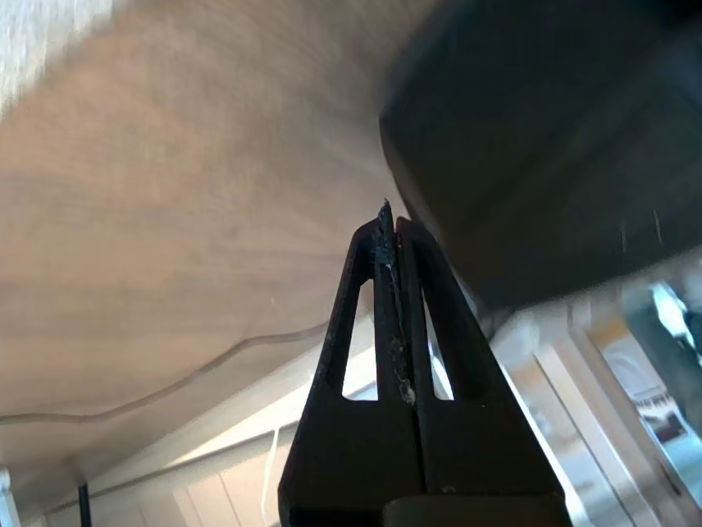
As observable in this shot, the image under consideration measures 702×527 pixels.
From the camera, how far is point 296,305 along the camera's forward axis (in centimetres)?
92.4

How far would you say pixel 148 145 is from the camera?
1.231 ft

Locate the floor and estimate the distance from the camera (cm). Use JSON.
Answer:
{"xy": [107, 249], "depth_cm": 47.1}

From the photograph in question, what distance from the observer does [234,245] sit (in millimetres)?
588

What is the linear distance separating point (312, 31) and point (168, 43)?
9.5 centimetres

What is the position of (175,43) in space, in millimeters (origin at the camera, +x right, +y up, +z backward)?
(-102, 127, -307)

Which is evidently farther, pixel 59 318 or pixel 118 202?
pixel 59 318

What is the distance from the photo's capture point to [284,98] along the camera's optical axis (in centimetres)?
40.0

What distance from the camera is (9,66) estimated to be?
0.874 feet

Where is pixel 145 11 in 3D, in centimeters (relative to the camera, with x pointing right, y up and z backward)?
(-10.9, 13.3, -27.9)

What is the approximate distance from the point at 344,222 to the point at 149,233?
26.6 cm

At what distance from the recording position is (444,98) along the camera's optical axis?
391 mm

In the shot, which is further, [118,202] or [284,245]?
[284,245]

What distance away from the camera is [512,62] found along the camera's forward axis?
0.348m

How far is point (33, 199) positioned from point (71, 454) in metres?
0.912

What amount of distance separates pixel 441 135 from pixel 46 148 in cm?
26.6

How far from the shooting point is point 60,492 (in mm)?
1432
